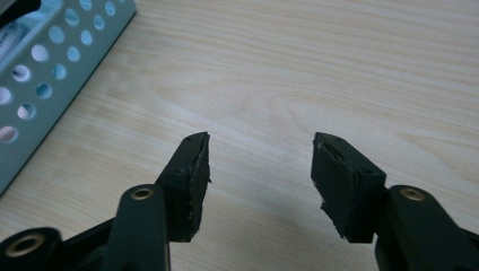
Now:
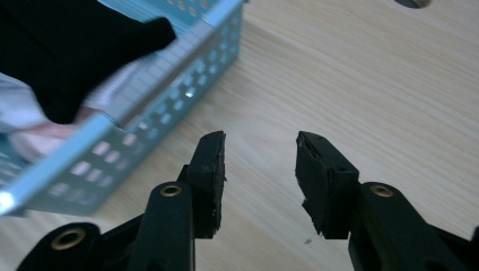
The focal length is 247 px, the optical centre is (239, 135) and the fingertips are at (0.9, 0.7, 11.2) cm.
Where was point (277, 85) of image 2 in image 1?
[188, 28]
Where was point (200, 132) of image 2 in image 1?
[106, 102]
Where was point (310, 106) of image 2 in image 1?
[231, 40]
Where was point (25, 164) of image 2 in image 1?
out of view
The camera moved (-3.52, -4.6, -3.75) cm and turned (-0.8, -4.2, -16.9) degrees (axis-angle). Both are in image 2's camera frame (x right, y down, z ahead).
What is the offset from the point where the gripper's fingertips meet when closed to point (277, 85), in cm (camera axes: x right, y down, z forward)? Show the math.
In image 1: (188, 28)
Lens distortion: small
Without the rotation = (188, 28) rotated by (0.8, 4.2, 16.9) degrees = (240, 17)
Parallax in y = 17 − 85 = -68 px
Pixels from centre = 17 − 135 = -118 px
Depth = (focal length × move down − pixels from centre × move ahead) ÷ parallax = (247 × (-4.6) − (-118) × (-3.75)) ÷ (-68) = (-1136.2 − 442.5) ÷ (-68) = -1578.7 ÷ (-68) = 23.2 cm
Right of the camera = (x − centre x) × depth ÷ focal length = (277 − 239) × 23.2 ÷ 247 = 3.6 cm
Down from the camera = (y − centre y) × depth ÷ focal length = (85 − 135) × 23.2 ÷ 247 = -4.7 cm
From the fingertips = (right, down, depth) − fingertips = (3.6, -4.7, 23.2) − (0.9, 0.7, 11.2) = (2.7, -5.4, 12.0) cm
Between the fingers? no
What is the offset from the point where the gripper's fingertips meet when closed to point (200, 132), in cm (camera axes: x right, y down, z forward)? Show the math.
In image 1: (106, 102)
Lens distortion: small
Without the rotation = (106, 102) rotated by (0.8, 4.2, 16.9) degrees = (143, 66)
Parallax in y = 66 − 132 = -66 px
Pixels from centre = 66 − 135 = -69 px
Depth = (focal length × move down − pixels from centre × move ahead) ÷ parallax = (247 × (-4.6) − (-69) × (-3.75)) ÷ (-66) = (-1136.2 − 258.75) ÷ (-66) = -1394.95 ÷ (-66) = 21.1 cm
Right of the camera = (x − centre x) × depth ÷ focal length = (200 − 239) × 21.1 ÷ 247 = -3.3 cm
Down from the camera = (y − centre y) × depth ÷ focal length = (132 − 135) × 21.1 ÷ 247 = -0.3 cm
From the fingertips = (right, down, depth) − fingertips = (-3.3, -0.3, 21.1) − (0.9, 0.7, 11.2) = (-4.2, -1.0, 9.9) cm
Between the fingers? no
